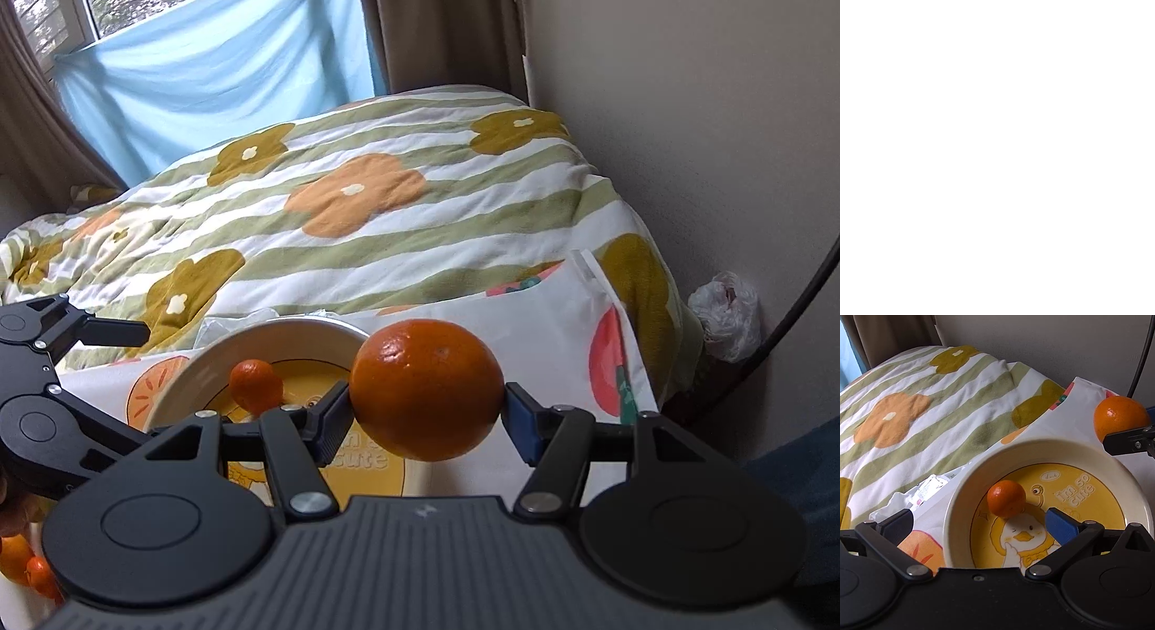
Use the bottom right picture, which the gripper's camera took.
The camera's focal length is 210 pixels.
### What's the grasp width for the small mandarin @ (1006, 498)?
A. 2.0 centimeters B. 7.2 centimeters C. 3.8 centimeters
C.

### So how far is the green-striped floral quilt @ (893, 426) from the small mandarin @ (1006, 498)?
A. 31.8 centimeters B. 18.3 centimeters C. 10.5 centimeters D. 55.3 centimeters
D.

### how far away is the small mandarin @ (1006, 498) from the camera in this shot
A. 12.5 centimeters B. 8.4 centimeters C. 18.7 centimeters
C.

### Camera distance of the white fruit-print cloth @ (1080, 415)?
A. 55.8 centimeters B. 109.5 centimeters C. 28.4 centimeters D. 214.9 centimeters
C.

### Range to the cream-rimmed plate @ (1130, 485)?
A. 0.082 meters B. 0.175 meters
B.

